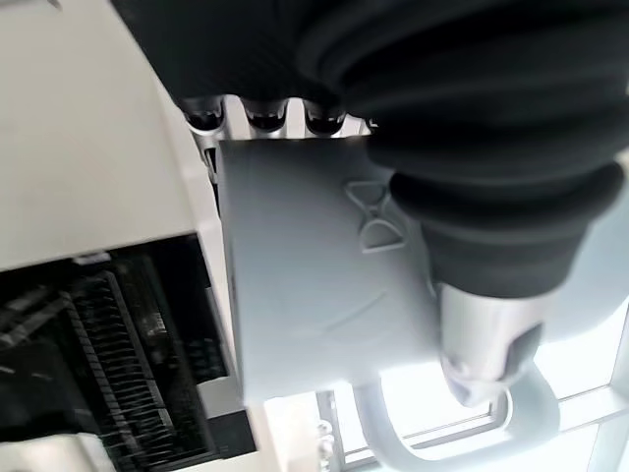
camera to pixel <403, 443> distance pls 0.087 m
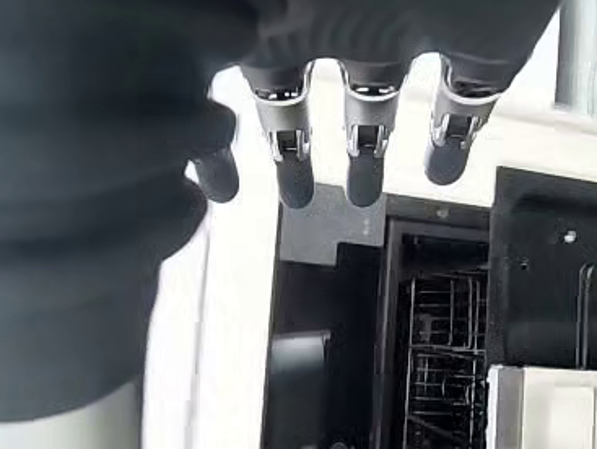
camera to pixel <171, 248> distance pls 0.066 m
